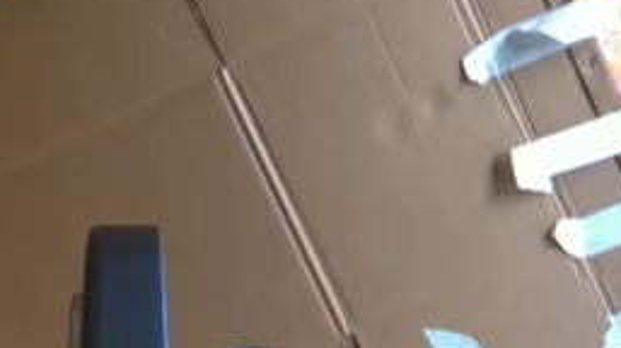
The distance between the lens and the point at x=382, y=223 is 1.022 meters.
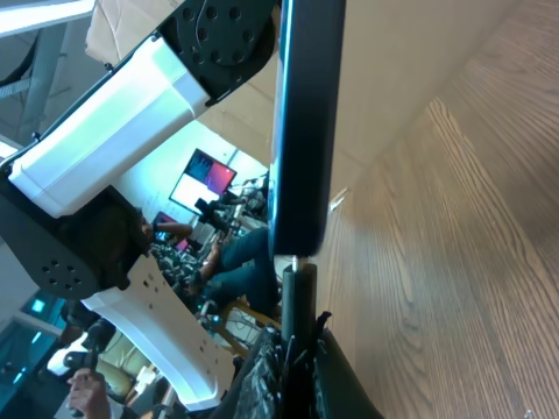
The distance between the lens and the point at x=6, y=342 is 4.852 meters.
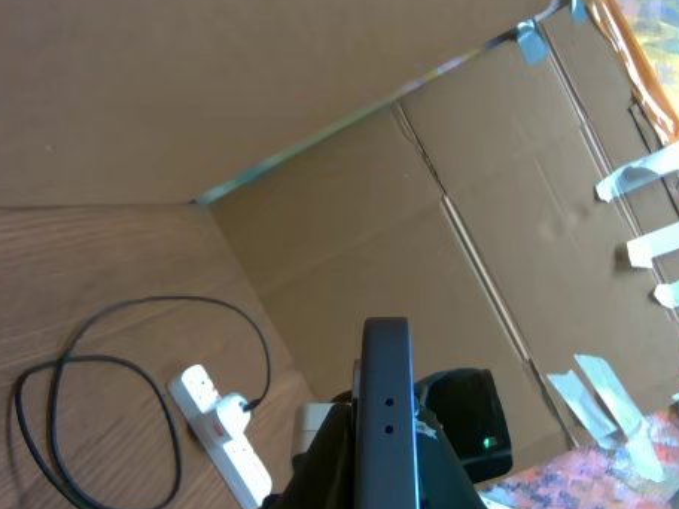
The distance between the lens and the point at x=571, y=259 is 0.927 meters.
